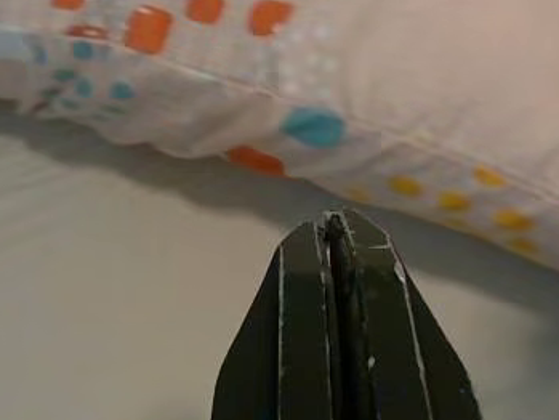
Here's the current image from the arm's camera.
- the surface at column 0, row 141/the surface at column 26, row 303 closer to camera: surface at column 26, row 303
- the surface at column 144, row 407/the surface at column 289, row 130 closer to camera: surface at column 289, row 130
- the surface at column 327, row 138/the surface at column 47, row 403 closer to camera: surface at column 327, row 138
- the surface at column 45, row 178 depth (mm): 475
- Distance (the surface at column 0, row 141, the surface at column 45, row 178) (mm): 62
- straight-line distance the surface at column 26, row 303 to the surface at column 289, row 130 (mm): 232
